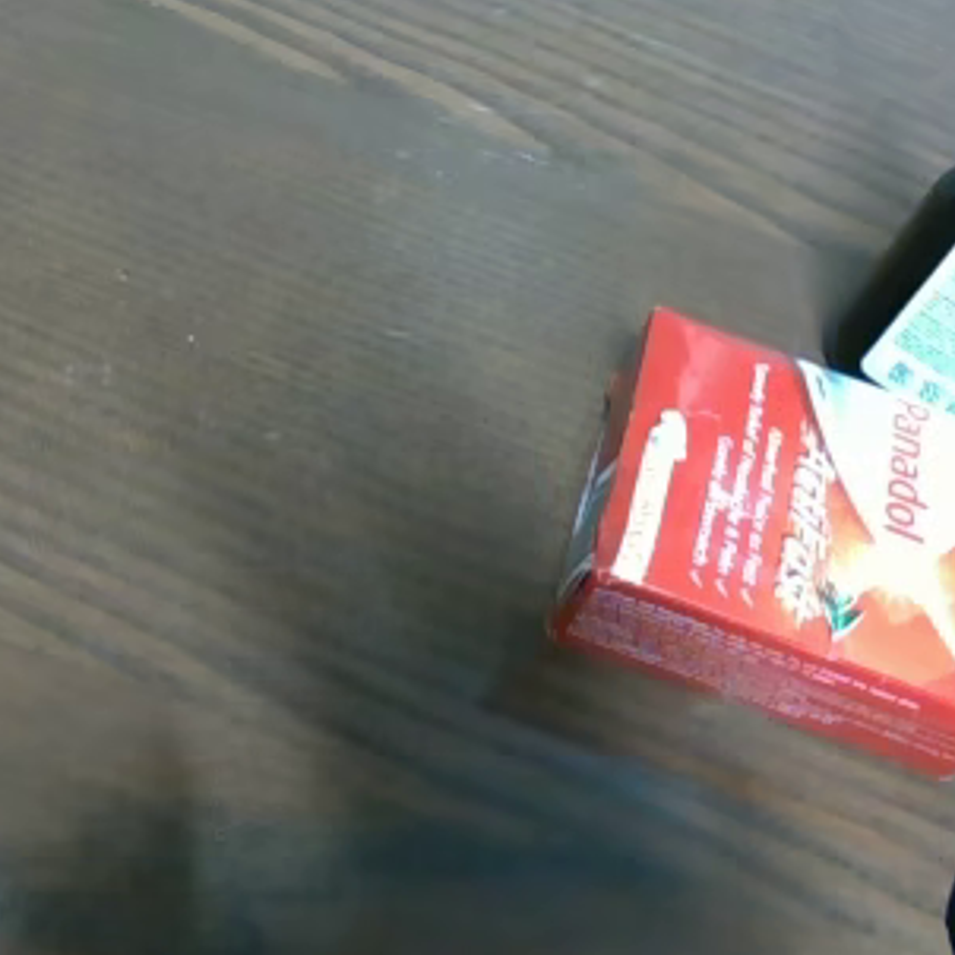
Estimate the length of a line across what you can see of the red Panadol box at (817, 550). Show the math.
True size ≈ 7.1 cm
Opposite edges: (762, 706), (875, 390)
Size in pixels = √((875 − 762)² + (706 − 390)²) = 336 px
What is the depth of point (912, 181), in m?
0.313
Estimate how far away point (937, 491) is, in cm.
20.8
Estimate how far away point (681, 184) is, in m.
0.292
